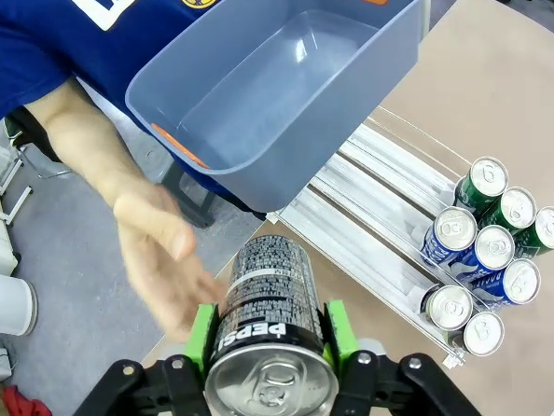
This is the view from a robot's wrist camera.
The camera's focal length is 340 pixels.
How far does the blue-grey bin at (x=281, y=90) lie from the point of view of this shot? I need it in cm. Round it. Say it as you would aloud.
thirty-seven centimetres

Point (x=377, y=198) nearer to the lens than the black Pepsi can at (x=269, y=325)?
no

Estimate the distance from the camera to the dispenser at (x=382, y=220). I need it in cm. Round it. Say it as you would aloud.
fifty centimetres

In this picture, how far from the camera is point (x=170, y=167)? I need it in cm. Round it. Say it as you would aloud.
one hundred twenty-seven centimetres

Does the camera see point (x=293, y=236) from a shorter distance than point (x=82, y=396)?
yes

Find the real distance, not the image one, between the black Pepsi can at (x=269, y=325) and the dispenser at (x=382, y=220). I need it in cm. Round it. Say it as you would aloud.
forty-three centimetres

